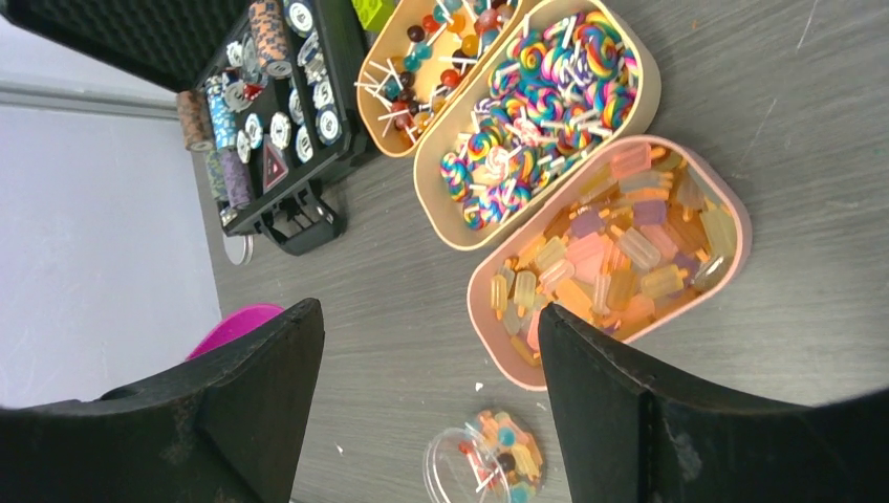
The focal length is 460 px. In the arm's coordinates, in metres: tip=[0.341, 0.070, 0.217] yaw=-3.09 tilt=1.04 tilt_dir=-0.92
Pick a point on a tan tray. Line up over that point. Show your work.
Tan tray: at (464, 238)
Going straight down, the gripper lands at: (638, 267)
Error right in the picture ≈ -0.135 m
Error up in the picture ≈ 0.014 m
Picture right, in the arm's axes = (cos(yaw), sin(yaw)) = (cos(-3.09), sin(-3.09)) = (-0.999, -0.052)
Picture up, in the arm's axes = (-sin(yaw), cos(yaw)) = (0.052, -0.999)
Move = error right * picture right + error up * picture up = -0.135 * (-0.999, -0.052) + 0.014 * (0.052, -0.999) = (0.136, -0.007) m
New position = tip + move = (0.341, 0.070) + (0.136, -0.007) = (0.477, 0.063) m
Length of the move = sqrt(0.136^2 + (-0.007)^2) = 0.136 m
Already lined up (within 0.02 m)? 0.136 >= 0.02, so no
